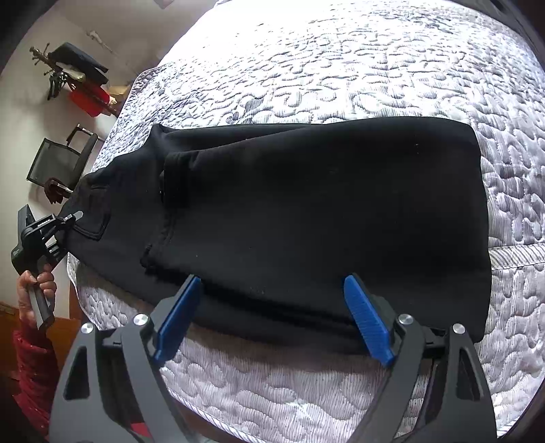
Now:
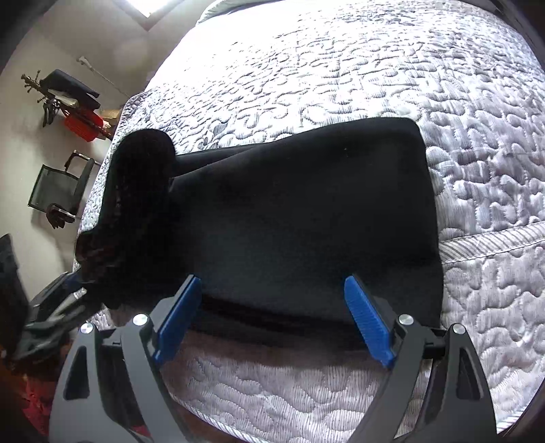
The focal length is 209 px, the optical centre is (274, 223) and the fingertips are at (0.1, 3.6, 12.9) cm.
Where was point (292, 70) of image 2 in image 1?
[336, 55]
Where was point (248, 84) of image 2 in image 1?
[284, 62]
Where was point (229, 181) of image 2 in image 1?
[266, 161]
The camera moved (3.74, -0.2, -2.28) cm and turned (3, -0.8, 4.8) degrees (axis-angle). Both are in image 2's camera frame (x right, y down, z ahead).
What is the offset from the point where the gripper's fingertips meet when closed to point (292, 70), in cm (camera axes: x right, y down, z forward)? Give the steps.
Match in image 1: (336, 55)
Lens distortion: too large to triangulate
Depth: about 21.7 cm
Right of the camera: about 2.4 cm
Down from the camera: about -19.9 cm
Offset = (right, down, depth) - fingertips = (2.4, -19.9, 21.7) - (0.1, 3.6, 12.9) = (2.3, -23.5, 8.8) cm
Is that point where the fingertips would close? no
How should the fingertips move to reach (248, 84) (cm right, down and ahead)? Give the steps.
Match in image 1: (284, 62)
Lens distortion: too large to triangulate
Depth: about 24.8 cm
Right of the camera: about -3.7 cm
Down from the camera: about -19.8 cm
Offset = (right, down, depth) - fingertips = (-3.7, -19.8, 24.8) - (0.1, 3.6, 12.9) = (-3.8, -23.4, 11.9) cm
Is that point where the fingertips would close? no
